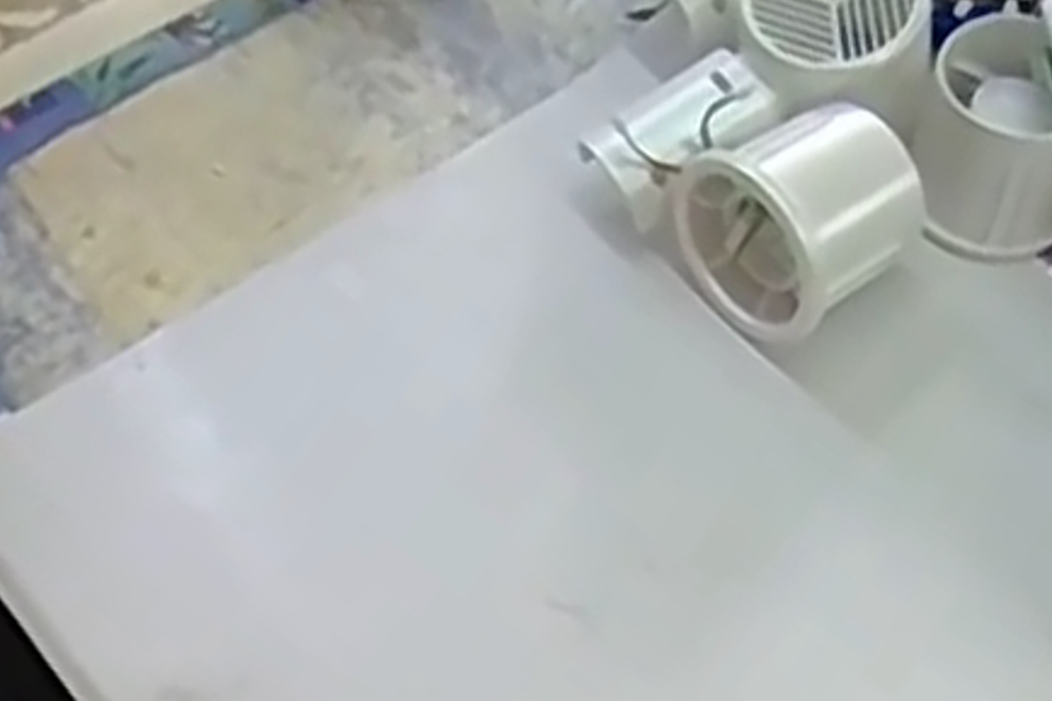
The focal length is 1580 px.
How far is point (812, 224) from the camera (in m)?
0.438
